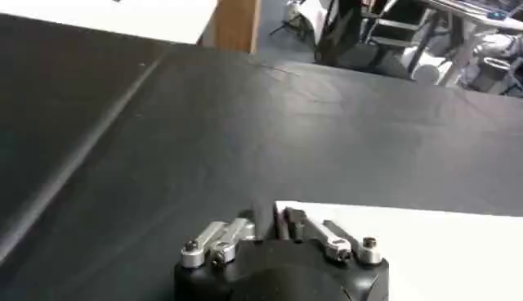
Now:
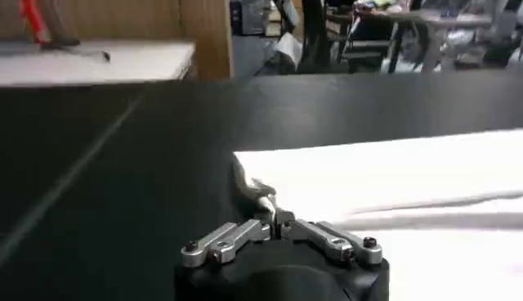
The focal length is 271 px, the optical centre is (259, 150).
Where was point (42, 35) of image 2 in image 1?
out of view
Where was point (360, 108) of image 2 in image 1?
[407, 128]
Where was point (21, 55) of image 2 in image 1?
out of view
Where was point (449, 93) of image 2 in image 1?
[503, 127]
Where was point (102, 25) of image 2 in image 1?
out of view
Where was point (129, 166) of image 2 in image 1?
[141, 164]
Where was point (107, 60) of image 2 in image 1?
out of view
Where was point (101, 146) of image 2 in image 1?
[108, 126]
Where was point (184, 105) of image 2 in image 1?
[207, 83]
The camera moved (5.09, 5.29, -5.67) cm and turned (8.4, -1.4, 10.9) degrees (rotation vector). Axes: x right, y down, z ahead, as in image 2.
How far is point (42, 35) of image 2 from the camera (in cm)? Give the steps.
In image 1: out of view, so can't triangulate
Estimated depth ≈ 102.2 cm
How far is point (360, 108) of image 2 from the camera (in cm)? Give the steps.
In image 1: (407, 128)
Lens distortion: small
Without the rotation = (407, 128) rotated by (-8.4, 1.4, -10.9) degrees = (411, 139)
Shift in x = 411 − 360 = 51 px
Pixels from centre = 411 − 259 = 152 px
Depth = (focal length × move right − pixels from centre × move ahead) ÷ shift = (271 × 5.09 − 152 × (-5.67)) ÷ 51 = (1379.39 − (-861.84)) ÷ 51 = 2241.23 ÷ 51 = 43.9 cm
